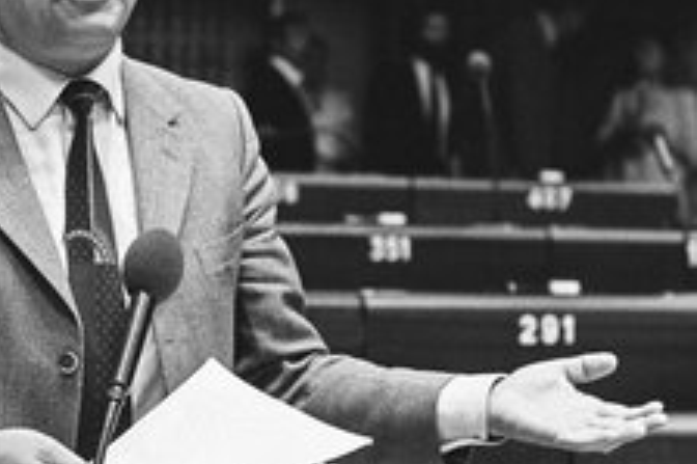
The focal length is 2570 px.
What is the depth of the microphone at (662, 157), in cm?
1326.2
